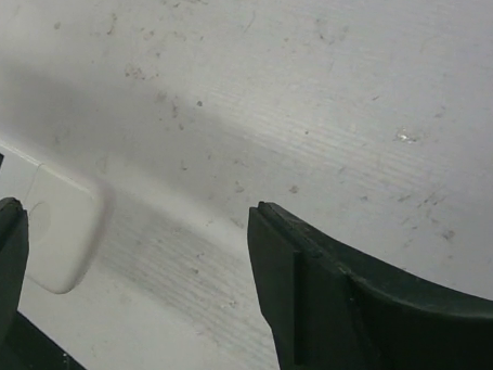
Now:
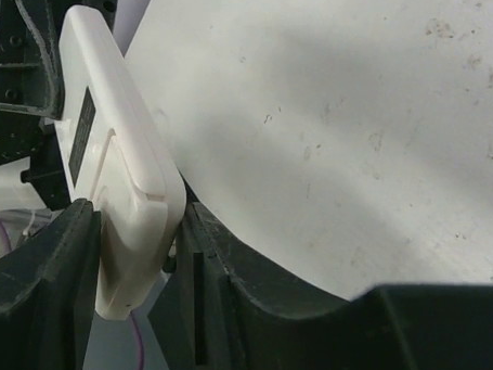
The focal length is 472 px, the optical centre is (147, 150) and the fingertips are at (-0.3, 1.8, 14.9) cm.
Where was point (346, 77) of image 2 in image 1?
[68, 111]
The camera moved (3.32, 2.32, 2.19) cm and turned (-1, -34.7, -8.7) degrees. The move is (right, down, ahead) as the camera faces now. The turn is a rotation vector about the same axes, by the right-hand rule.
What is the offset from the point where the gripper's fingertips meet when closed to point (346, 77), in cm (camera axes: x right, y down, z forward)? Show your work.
In image 1: (68, 111)
Lens distortion: small
Without the rotation = (68, 111) rotated by (1, 34.7, 8.7) degrees = (377, 110)
Shift in y = 110 - 77 = 33 px
Pixels from centre = 110 - 150 = -40 px
Depth = (focal length × move down - pixels from centre × move ahead) / shift = (472 × 2.32 - (-40) × 2.19) / 33 = (1095.04 - (-87.6)) / 33 = 1182.64 / 33 = 35.8 cm
Right of the camera = (x - centre x) × depth / focal length = (346 - 147) × 35.8 / 472 = 15.1 cm
Down from the camera = (y - centre y) × depth / focal length = (77 - 150) × 35.8 / 472 = -5.5 cm
Offset = (right, down, depth) - fingertips = (15.1, -5.5, 35.8) - (-0.3, 1.8, 14.9) = (15.4, -7.3, 20.9) cm
Would closing now pinch that exact spot? no
